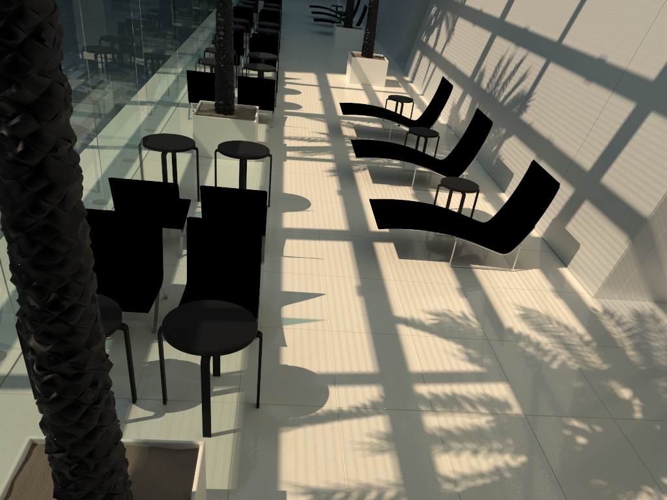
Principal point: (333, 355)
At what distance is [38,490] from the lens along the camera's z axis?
9.87ft

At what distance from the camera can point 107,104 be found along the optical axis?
250 inches

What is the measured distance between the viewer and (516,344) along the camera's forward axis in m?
5.83

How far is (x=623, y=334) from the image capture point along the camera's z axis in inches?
246

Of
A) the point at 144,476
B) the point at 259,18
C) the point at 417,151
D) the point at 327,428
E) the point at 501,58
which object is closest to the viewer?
the point at 144,476

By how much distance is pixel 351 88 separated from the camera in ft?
49.3

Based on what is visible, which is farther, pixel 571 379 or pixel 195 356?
pixel 571 379

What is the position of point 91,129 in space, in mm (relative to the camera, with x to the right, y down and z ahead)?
(-2703, -2530, 6343)

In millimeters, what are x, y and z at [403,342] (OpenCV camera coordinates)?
(693, -134, 5624)

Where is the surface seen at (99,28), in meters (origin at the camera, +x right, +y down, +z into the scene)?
(-2.43, -3.40, 5.92)

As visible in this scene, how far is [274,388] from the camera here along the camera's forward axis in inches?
190

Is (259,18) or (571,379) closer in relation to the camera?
(571,379)

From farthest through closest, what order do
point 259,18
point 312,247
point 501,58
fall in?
1. point 259,18
2. point 501,58
3. point 312,247

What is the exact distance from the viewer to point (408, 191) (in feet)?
30.0

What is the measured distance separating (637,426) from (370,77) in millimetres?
13485

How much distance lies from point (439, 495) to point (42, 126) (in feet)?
11.1

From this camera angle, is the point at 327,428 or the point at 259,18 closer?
the point at 327,428

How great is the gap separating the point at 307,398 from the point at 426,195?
548 centimetres

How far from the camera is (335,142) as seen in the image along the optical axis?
10889mm

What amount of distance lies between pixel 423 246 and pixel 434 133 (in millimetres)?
3792

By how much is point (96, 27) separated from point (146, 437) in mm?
4497

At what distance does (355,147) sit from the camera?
30.3 ft

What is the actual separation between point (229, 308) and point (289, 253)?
8.94ft
